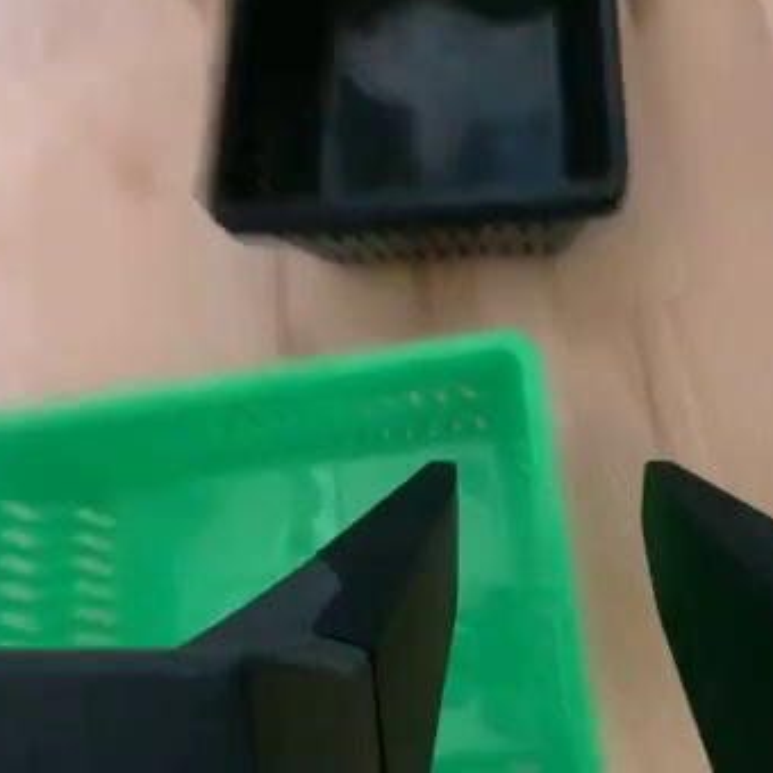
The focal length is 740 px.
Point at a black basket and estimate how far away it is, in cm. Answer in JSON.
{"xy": [421, 121], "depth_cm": 26.5}
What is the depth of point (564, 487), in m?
0.23
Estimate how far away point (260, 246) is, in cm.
26.2
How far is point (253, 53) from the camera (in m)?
0.21
